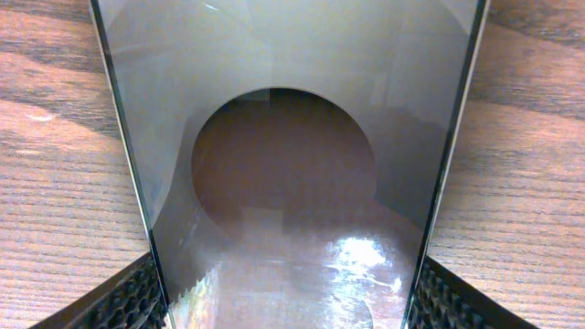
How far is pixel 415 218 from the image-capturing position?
0.08 m

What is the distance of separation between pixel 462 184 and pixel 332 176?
38mm

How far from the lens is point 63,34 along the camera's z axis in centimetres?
6.9

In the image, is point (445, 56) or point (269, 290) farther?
point (269, 290)

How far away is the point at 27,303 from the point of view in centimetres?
10.9

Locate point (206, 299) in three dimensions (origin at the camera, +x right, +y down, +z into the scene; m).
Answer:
(-0.028, 0.043, 0.094)

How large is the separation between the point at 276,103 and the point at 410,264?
0.06m

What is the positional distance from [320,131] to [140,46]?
0.04 m

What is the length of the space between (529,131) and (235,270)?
0.292 feet

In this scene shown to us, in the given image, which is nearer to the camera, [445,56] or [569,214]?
[445,56]

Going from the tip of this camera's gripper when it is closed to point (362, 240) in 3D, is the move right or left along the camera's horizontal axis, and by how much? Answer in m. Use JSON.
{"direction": "right", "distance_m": 0.020}

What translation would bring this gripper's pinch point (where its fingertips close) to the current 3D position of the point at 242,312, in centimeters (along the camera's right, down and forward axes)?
(-1.6, 1.4, 0.1)

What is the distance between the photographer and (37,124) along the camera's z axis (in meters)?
0.08

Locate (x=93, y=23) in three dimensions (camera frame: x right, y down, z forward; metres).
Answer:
(-0.047, -0.033, 0.068)

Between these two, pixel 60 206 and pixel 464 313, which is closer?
pixel 464 313

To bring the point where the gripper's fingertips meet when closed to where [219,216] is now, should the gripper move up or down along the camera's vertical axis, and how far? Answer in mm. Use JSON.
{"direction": "up", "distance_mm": 20}

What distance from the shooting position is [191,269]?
0.09 metres

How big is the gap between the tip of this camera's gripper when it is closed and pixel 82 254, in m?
0.07

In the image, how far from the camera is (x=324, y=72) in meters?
0.07

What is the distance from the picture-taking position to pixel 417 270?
0.09 m

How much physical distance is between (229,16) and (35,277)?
0.368 ft

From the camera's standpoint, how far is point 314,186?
77mm

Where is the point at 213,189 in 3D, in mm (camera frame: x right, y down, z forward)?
(-21, 7, 78)

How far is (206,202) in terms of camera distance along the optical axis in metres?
0.08
